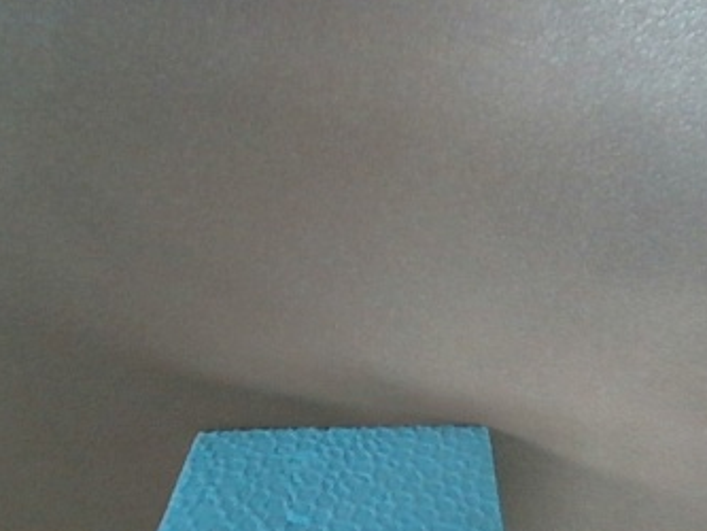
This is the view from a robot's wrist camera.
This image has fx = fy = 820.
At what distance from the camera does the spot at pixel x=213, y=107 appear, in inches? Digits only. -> 5.8
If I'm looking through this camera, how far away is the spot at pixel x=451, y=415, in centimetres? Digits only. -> 16.3
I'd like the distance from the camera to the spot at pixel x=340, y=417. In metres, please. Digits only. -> 0.165
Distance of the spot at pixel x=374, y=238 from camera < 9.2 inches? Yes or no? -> yes
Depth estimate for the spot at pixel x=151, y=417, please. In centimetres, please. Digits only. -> 16.8
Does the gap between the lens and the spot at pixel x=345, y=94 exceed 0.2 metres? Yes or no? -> no
